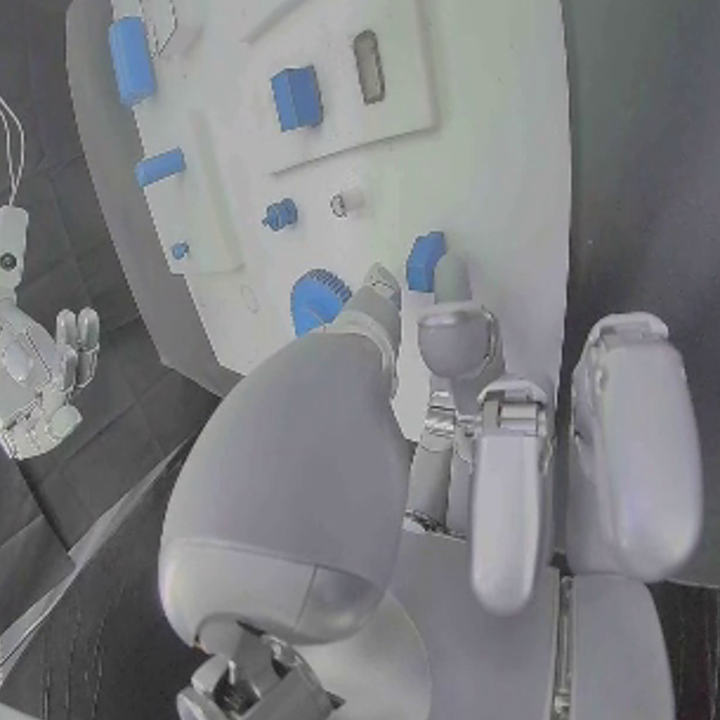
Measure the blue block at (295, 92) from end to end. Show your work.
True size ~ 2.3 cm
Opposite edges: (292, 70), (302, 126)
Size in pixels = sqrt((302 - 292)**2 + (126 - 70)**2) = 57 px
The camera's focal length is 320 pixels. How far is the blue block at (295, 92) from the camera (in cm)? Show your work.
Depth = focal length * true size / size in pixels = 320 * 2.3 / 57 = 12.9 cm
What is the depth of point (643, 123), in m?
0.089
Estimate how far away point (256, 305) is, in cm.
25.8
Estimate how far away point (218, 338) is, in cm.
33.3
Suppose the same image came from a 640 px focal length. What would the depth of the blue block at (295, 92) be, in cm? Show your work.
Depth = focal length * true size / size in pixels = 640 * 2.3 / 57 = 25.8 cm
